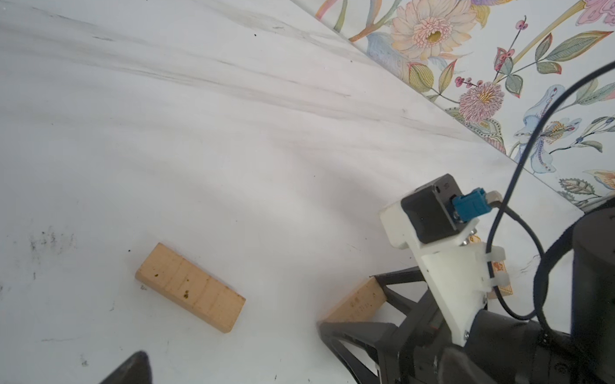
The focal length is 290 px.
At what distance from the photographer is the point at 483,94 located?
0.618m

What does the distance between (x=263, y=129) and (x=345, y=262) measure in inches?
6.25

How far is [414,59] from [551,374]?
533mm

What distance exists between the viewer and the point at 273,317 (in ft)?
0.794

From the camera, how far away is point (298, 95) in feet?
1.254

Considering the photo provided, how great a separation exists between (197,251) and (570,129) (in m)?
0.801

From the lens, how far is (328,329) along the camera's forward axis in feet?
0.792

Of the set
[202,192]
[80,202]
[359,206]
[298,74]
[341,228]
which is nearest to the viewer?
[80,202]

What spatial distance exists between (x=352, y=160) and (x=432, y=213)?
0.207 m

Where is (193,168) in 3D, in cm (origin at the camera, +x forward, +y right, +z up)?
(26.2, -10.2, 2.0)

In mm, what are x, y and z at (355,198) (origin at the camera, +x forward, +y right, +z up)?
(355, 56, -7)

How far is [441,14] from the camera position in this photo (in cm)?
51.9

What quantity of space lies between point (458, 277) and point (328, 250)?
0.421 ft

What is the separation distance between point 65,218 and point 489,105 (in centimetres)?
72.2

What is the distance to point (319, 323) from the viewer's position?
260 mm

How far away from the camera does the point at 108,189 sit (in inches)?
8.60

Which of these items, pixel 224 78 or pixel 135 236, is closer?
pixel 135 236

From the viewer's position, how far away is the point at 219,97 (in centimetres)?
31.2

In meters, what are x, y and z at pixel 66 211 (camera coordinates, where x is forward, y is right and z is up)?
(0.198, -0.167, -0.013)

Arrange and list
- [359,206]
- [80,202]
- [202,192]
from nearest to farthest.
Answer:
[80,202] < [202,192] < [359,206]

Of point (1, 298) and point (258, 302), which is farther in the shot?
point (258, 302)

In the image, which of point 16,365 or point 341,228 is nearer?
point 16,365

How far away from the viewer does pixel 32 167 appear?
199 millimetres
